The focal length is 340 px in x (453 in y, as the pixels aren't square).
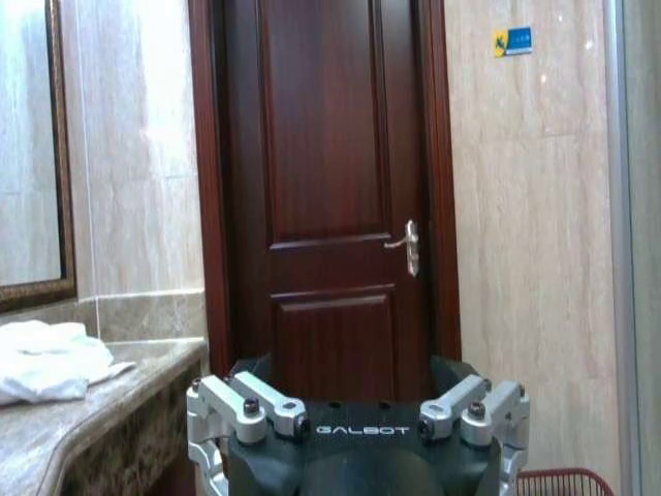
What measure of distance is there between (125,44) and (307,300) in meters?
0.87

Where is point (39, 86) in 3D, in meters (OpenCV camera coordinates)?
(-0.940, -0.387, 1.067)

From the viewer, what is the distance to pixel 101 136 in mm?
1090

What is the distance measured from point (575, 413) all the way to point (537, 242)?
421mm

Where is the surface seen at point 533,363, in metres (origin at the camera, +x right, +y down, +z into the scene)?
(0.626, 0.270, 1.056)

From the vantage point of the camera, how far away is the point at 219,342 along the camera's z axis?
3.469ft

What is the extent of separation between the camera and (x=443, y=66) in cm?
105.9

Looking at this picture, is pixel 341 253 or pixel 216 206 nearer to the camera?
pixel 216 206

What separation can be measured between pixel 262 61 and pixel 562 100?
0.99 metres

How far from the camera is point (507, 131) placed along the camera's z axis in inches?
42.10

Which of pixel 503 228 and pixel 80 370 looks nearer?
pixel 80 370

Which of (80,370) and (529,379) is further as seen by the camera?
(529,379)

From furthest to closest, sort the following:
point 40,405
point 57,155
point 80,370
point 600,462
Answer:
point 600,462 > point 57,155 > point 80,370 > point 40,405

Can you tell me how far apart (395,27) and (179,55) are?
0.73 meters

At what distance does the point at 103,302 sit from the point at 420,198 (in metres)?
1.07

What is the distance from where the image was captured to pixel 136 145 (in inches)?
42.95

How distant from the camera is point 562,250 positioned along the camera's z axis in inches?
41.70

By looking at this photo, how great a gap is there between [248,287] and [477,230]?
776 millimetres

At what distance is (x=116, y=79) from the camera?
3.594ft

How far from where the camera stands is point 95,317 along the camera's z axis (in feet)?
3.45

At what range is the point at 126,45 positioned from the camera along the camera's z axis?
3.603 feet

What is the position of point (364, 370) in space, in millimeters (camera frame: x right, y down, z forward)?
(100, 315, 1165)

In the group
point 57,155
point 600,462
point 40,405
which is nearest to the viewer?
point 40,405
